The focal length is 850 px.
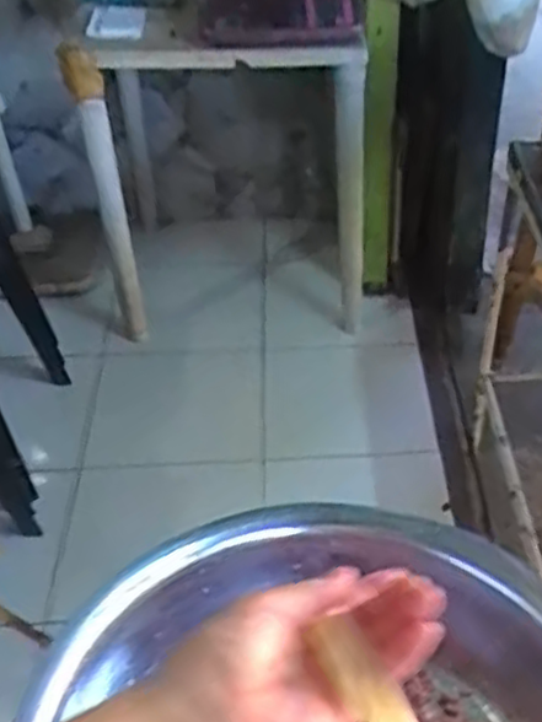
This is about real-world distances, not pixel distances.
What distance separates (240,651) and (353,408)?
5.386 ft

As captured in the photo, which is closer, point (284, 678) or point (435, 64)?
point (284, 678)

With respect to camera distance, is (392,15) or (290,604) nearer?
(290,604)

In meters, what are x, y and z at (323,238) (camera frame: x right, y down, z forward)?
(0.153, -0.329, 2.387)

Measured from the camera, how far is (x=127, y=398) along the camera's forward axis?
6.863 ft

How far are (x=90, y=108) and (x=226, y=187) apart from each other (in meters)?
0.760

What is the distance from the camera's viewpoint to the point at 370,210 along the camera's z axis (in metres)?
2.139

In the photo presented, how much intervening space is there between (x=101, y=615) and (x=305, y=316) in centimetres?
140.2

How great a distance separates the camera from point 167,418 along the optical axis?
2060 millimetres

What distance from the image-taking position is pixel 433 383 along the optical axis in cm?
218.0

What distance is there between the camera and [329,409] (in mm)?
2030

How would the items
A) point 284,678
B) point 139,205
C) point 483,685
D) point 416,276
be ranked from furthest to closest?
point 139,205, point 416,276, point 483,685, point 284,678

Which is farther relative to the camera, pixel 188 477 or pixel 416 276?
pixel 416 276

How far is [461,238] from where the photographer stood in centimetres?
218.0

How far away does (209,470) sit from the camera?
1827 mm

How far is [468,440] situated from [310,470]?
40.2 centimetres

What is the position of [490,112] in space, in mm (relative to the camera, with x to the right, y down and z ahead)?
(522, -579, 2029)

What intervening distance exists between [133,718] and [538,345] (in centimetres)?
199.2

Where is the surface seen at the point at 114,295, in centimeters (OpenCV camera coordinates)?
(-38.7, -15.8, 226.1)

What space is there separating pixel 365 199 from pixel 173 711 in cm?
187.0

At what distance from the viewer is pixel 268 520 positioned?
3.189ft

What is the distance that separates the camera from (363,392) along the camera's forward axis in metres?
2.022

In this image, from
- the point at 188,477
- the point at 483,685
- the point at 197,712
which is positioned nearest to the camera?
the point at 197,712
